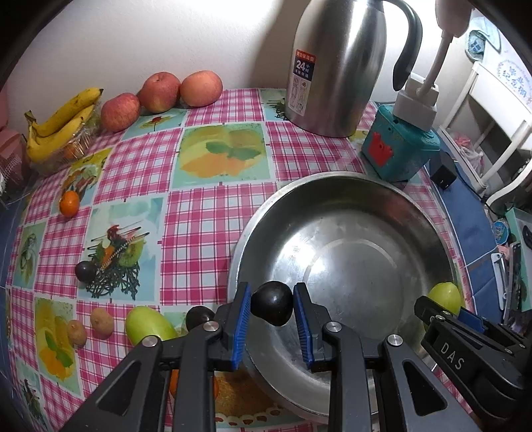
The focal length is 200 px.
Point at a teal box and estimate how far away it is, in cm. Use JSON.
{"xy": [399, 146], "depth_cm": 18.6}
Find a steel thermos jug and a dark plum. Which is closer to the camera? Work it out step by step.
Steel thermos jug: pixel (336, 66), depth ≈ 17.4 cm
Dark plum: pixel (272, 302), depth ≈ 11.1 cm
Depths: 11.1 < 17.4
Closer: dark plum
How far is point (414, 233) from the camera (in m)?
0.190
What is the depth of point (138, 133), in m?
0.255
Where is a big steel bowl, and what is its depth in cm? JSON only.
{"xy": [382, 212], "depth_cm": 20.3}
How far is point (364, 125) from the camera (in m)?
0.300
